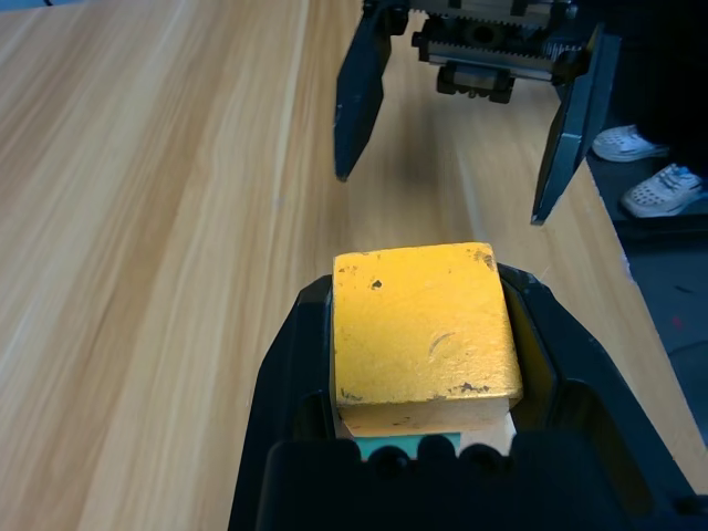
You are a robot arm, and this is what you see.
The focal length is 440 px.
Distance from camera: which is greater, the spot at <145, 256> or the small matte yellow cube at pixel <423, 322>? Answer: The spot at <145, 256> is farther.
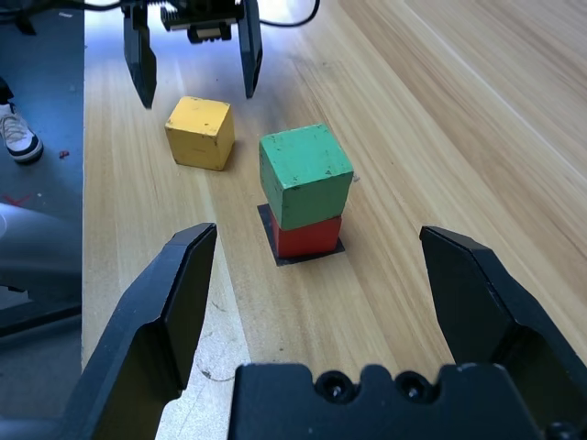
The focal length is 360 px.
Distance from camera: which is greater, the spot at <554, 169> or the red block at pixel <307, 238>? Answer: The spot at <554, 169> is farther.
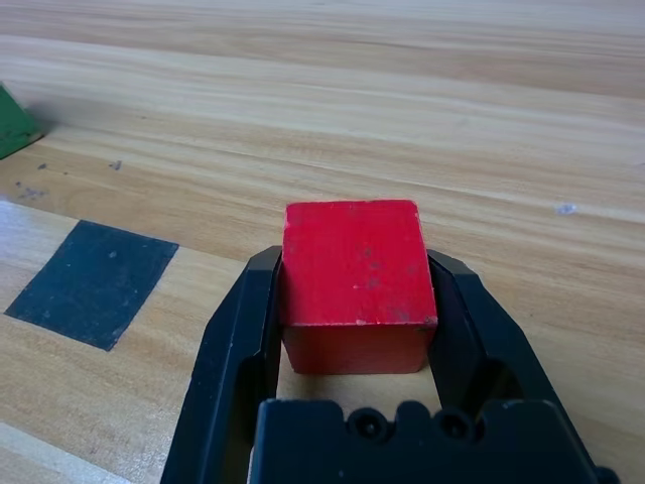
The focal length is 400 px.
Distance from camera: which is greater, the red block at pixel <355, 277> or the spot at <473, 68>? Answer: The spot at <473, 68> is farther.
